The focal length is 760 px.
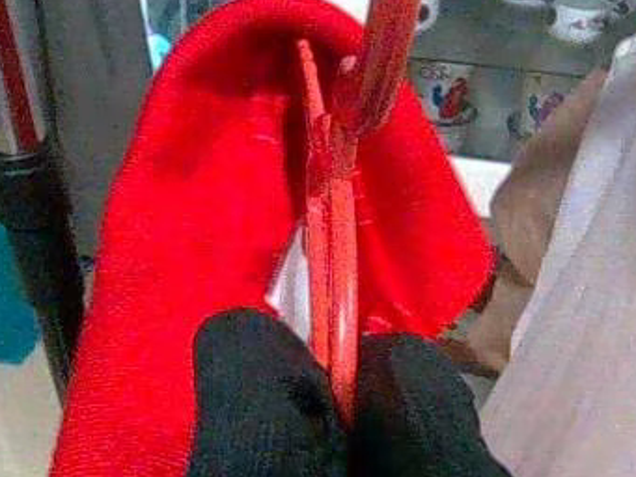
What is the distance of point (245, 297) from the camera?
0.153m

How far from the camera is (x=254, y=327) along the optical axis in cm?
8.2

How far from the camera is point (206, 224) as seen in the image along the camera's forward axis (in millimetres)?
164

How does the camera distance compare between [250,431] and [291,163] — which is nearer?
[250,431]

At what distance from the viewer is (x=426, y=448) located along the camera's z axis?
6.9 centimetres

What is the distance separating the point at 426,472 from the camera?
66mm

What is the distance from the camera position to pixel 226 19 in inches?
6.53

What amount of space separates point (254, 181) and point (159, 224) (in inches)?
0.92

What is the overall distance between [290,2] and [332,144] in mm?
74

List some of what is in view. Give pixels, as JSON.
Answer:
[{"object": "red hanger", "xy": [332, 211]}]

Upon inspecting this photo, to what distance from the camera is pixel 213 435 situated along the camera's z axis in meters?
0.068

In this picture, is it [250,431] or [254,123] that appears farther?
[254,123]

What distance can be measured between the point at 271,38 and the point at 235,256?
4.8 centimetres

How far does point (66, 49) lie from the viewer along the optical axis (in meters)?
1.112

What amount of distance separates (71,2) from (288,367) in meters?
1.110

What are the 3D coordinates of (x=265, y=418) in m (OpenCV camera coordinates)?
(-0.005, 0.017, 0.068)

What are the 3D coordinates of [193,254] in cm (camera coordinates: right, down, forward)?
(-2.7, 0.3, 16.0)
